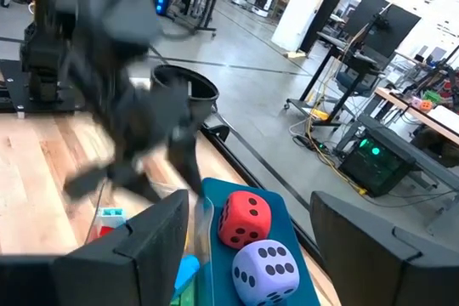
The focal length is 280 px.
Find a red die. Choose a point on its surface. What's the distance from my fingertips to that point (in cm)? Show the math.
Where the fingertips would meet: pixel (251, 202), depth ~ 10.9 cm
Red die: pixel (246, 215), depth ~ 48.8 cm
Ahead = object depth - fingertip depth = 48.8 - 10.9 = 37.9 cm
Right of the fingertips ~ 2.8 cm
Down from the fingertips ~ 8.8 cm
Straight-line distance = sqrt(ahead**2 + right**2 + down**2) = sqrt(37.9**2 + 2.8**2 + 8.8**2) = 39.0 cm
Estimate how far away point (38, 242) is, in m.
0.399
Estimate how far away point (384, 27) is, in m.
2.833
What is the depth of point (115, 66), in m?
0.240
